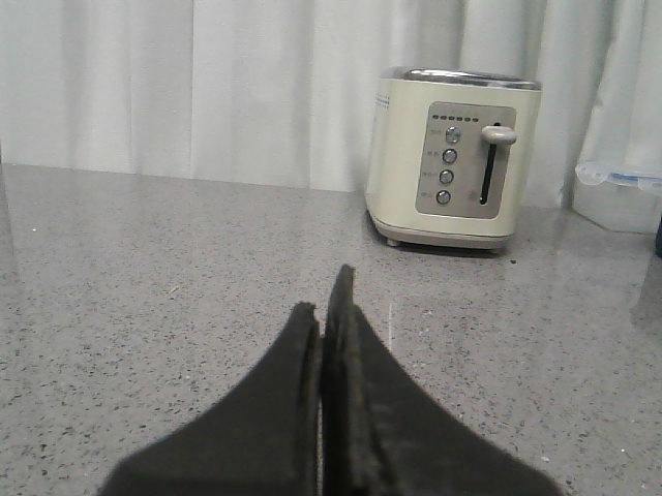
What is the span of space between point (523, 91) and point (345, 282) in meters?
0.41

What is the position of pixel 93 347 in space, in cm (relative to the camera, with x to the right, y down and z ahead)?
(-14.5, 7.3, 31.3)

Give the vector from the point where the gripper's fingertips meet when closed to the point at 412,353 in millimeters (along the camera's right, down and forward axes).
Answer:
(53, 50, 218)

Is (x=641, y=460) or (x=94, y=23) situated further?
(x=94, y=23)

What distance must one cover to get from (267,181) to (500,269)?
0.39 meters

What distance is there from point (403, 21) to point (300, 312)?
0.68 metres

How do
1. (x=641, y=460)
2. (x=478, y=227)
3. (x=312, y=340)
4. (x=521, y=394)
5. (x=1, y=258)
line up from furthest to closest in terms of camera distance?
(x=478, y=227) → (x=1, y=258) → (x=521, y=394) → (x=641, y=460) → (x=312, y=340)

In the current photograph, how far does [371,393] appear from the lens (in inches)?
2.99

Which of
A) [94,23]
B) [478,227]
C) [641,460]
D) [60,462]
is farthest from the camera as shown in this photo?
[94,23]

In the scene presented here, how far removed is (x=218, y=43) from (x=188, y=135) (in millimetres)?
138

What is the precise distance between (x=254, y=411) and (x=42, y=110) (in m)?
0.81

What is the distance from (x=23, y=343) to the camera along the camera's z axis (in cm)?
31.2

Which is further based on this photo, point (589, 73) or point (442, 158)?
point (589, 73)

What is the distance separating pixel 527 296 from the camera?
1.447 ft

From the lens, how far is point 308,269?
1.513ft

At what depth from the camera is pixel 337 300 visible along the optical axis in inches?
4.65

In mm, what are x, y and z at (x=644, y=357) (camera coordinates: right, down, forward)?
(216, 90, 355)

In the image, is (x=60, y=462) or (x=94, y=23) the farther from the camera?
(x=94, y=23)

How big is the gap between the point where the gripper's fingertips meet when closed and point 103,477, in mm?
157

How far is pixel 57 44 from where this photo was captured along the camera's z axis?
0.71m

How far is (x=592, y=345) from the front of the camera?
14.34 inches

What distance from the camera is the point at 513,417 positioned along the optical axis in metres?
0.28

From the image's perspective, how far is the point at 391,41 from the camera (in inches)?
28.45

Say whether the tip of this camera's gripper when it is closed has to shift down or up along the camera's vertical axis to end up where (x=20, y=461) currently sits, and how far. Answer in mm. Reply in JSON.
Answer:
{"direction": "down", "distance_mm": 69}

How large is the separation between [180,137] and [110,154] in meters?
0.11

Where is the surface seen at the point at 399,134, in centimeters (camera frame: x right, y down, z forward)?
(6.7, -9.0, 49.7)

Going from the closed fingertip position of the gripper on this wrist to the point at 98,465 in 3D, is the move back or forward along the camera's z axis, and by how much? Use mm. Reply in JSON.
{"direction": "forward", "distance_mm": 109}
